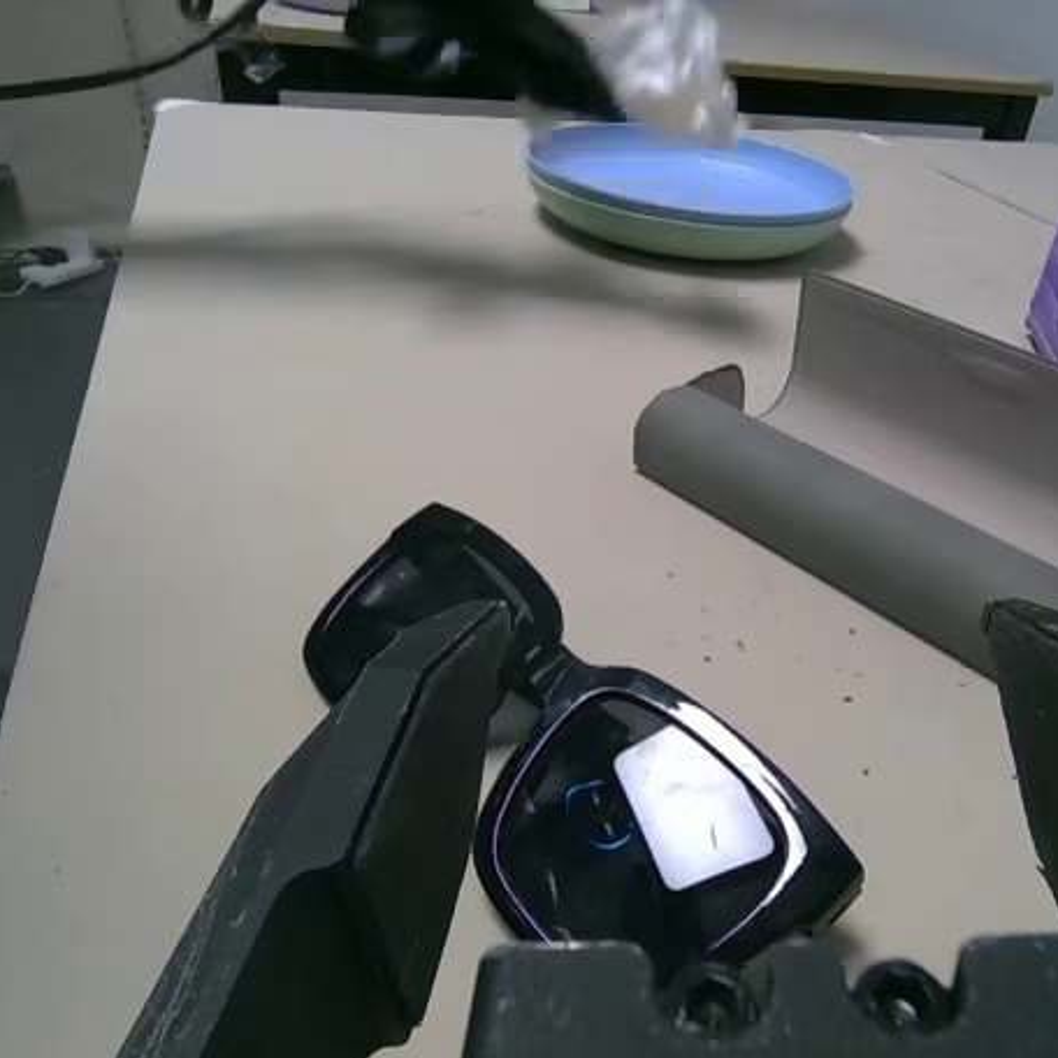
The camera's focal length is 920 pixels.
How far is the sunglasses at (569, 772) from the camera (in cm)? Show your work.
Real size ≈ 4.9 cm
Edge pixels: (475, 872), (658, 680)
Apparent size = √((658 - 475)² + (872 - 680)²) = 265 px
Distance from the camera = focal length · real size / apparent size = 920 · 4.9 / 265 = 17.0 cm
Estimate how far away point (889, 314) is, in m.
0.308
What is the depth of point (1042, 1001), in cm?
6.0
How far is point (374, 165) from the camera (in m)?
0.542
